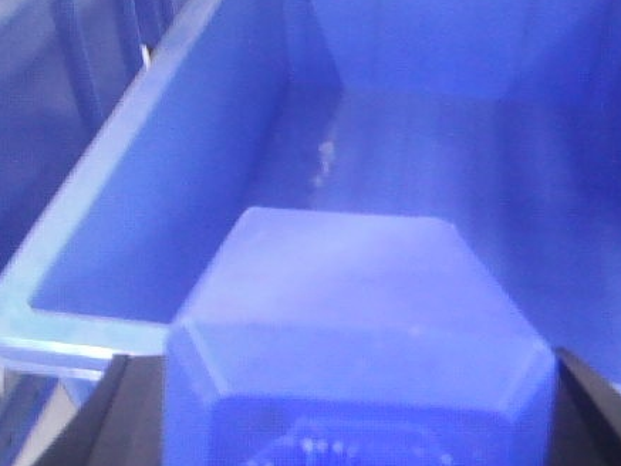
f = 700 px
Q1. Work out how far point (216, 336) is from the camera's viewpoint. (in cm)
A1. 7.5 cm

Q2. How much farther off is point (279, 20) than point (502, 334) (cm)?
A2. 55.4 cm

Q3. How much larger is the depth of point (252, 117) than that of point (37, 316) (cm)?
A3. 29.1 cm

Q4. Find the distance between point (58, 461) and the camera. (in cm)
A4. 8.3 cm

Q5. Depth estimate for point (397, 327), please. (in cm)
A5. 7.7 cm

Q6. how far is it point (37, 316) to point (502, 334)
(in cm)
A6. 24.3 cm

